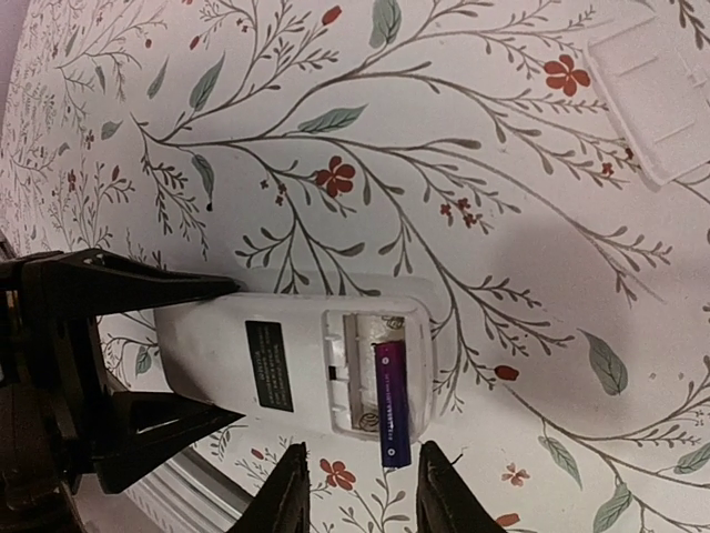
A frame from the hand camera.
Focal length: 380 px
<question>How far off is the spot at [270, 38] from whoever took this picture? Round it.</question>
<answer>It's 6 inches away.</answer>
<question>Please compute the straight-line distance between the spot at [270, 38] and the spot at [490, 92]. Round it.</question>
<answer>I get 4 inches.</answer>
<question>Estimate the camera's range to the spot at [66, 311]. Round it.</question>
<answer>The depth is 4 inches.</answer>
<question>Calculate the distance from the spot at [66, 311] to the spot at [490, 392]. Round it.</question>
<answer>Estimated: 6 inches.</answer>
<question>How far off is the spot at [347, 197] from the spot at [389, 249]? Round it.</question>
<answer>Looks like 1 inch.</answer>
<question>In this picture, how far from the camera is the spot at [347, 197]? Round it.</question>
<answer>Its depth is about 5 inches.</answer>
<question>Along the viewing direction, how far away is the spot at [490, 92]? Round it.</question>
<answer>Roughly 4 inches from the viewpoint.</answer>
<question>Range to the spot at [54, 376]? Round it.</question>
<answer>Around 4 inches.</answer>
